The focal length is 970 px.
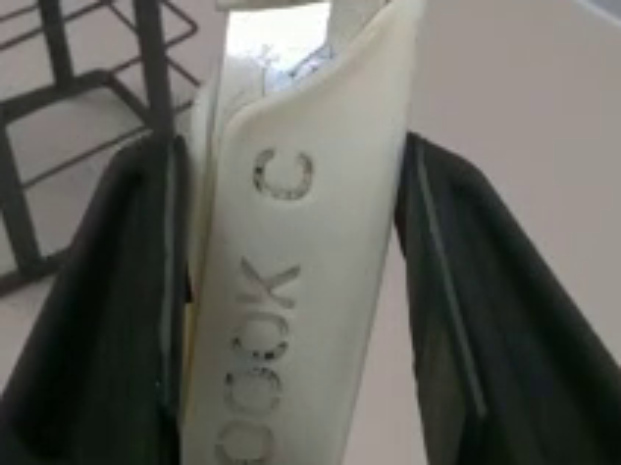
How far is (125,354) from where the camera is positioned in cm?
9.1

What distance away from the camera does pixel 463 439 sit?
9.1cm

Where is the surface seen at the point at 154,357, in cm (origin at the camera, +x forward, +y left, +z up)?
(9.1, 1.5, -1.2)

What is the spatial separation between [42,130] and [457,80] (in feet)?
0.83

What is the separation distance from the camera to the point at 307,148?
0.12 meters

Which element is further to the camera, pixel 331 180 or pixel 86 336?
pixel 331 180

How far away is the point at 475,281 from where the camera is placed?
0.339ft

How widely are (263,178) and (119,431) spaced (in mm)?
42

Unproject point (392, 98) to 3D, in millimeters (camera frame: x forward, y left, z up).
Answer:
(119, -10, 16)

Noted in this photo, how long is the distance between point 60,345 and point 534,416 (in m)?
0.04

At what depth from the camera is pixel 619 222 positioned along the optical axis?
0.55 metres

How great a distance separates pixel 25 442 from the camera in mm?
80

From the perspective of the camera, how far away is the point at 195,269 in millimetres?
117

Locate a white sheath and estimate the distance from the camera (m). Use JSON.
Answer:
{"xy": [278, 375], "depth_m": 0.121}

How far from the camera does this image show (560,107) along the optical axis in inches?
23.34

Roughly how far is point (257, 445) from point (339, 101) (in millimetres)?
45
